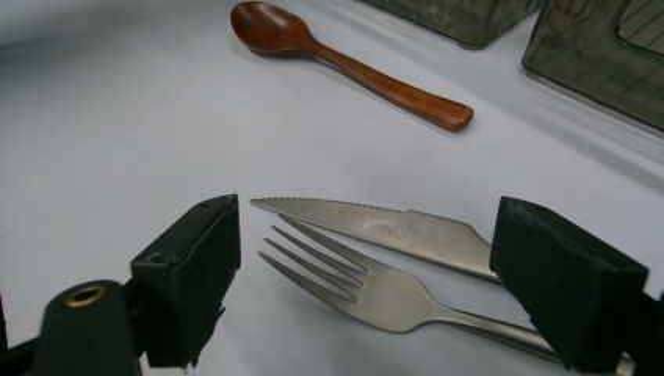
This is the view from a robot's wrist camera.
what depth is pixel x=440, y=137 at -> approximately 16.8 centimetres
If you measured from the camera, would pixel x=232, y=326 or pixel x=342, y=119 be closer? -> pixel x=232, y=326
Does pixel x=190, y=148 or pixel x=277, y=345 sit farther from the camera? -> pixel x=190, y=148
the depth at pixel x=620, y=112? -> approximately 15.8 centimetres
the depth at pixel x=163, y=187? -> approximately 17.3 centimetres
